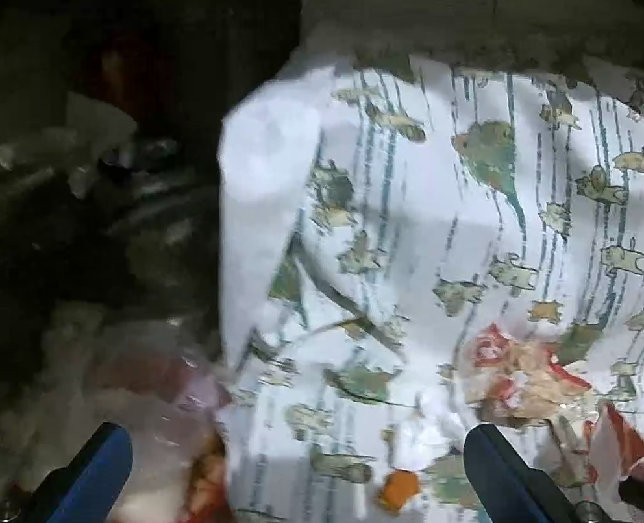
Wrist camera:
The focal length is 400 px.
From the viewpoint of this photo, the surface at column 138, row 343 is 38.8cm away.
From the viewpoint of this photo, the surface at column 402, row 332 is 37.0cm away.
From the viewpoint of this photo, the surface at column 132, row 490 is 30.4cm away.
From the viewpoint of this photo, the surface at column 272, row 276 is 33.0cm away.
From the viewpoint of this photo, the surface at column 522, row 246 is 33.7cm away.
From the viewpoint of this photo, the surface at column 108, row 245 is 34.0cm away.
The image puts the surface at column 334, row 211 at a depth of 33.3cm.
